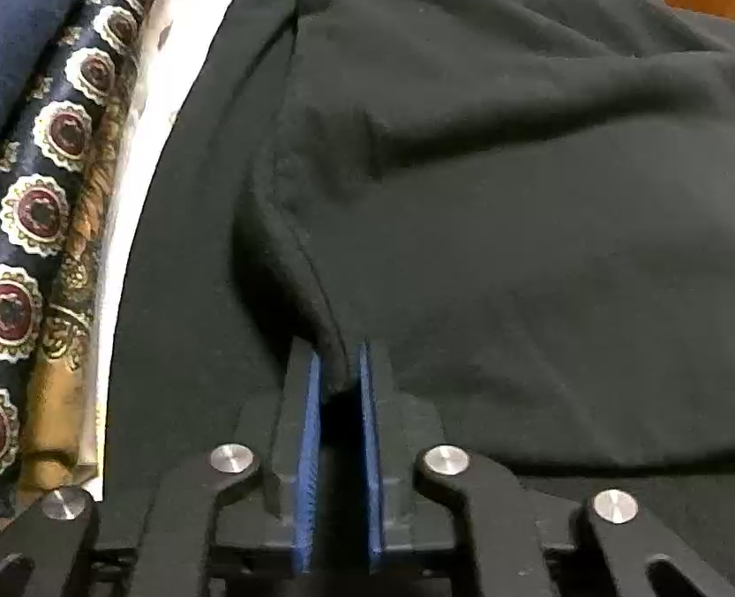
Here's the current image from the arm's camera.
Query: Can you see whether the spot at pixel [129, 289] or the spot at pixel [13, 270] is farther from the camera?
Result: spot at pixel [129, 289]
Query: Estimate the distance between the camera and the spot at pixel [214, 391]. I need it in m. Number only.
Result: 0.124
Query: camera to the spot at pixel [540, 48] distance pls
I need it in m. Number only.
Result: 0.211
